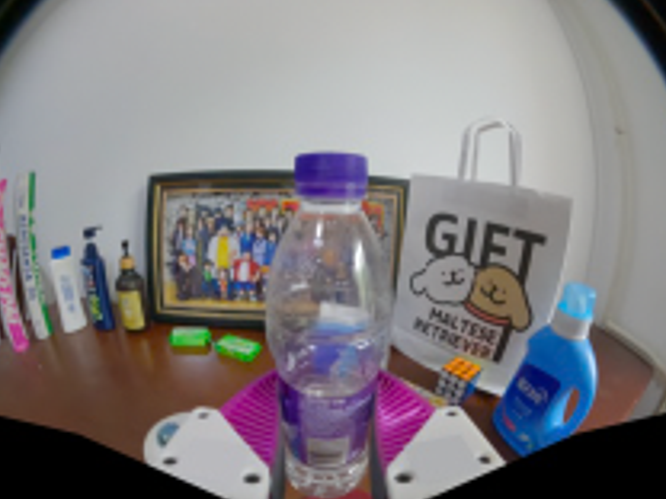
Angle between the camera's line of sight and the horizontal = 12°
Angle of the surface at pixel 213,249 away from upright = 11°
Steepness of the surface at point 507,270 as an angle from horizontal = 87°
